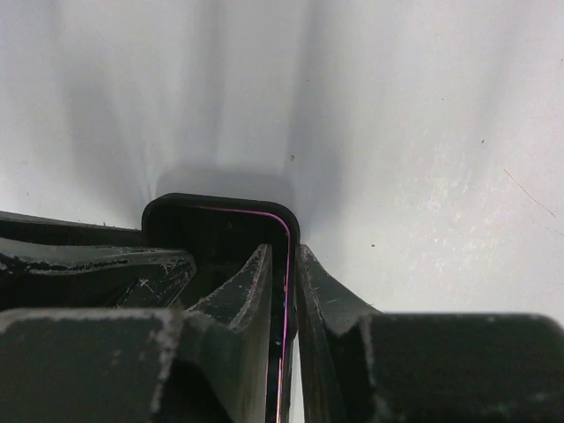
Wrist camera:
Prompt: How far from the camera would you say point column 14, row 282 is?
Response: about 0.088 meters

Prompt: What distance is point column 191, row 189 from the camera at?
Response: about 0.171 meters

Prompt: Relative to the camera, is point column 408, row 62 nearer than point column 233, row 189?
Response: yes

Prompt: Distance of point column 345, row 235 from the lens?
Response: about 0.160 meters

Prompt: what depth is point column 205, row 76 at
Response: about 0.155 meters

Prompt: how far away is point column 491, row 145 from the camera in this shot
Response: about 0.137 meters

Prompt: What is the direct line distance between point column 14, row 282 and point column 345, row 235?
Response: about 0.121 meters

